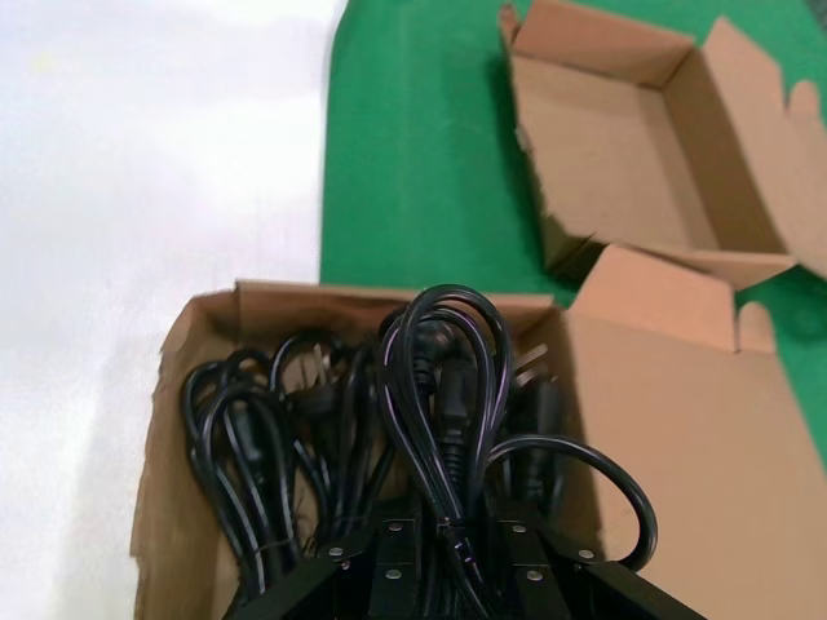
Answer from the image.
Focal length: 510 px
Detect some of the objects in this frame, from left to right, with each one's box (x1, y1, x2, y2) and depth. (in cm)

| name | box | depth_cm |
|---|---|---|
| brown cardboard box | [132, 247, 827, 620] | 32.0 |
| brown cardboard box | [500, 0, 827, 288] | 47.7 |

